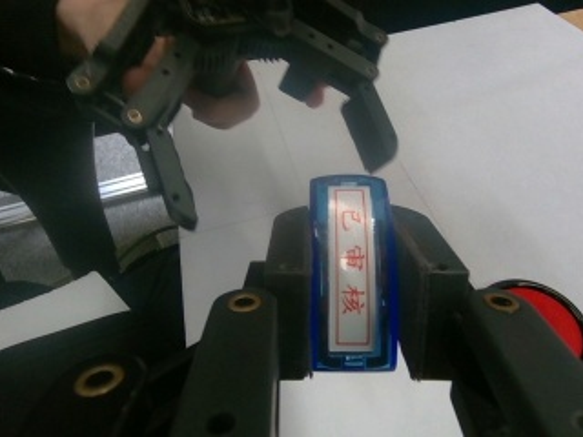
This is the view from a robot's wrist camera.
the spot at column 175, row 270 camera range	400 millimetres
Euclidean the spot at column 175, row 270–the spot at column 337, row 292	338 millimetres
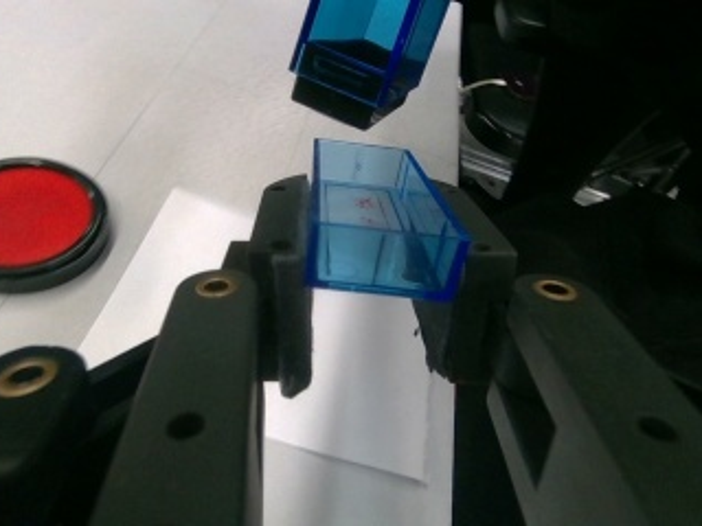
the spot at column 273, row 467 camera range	184 millimetres
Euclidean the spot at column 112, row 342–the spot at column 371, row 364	113 millimetres
